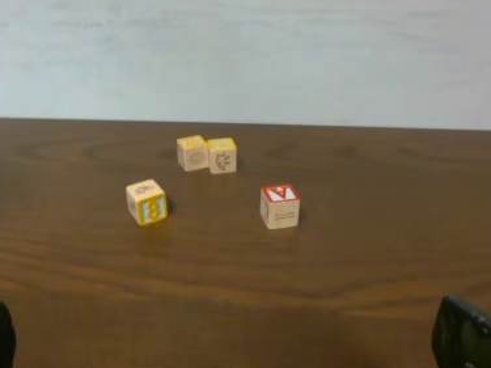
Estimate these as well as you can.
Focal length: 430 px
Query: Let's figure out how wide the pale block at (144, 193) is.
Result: It measures about 1.5 inches.
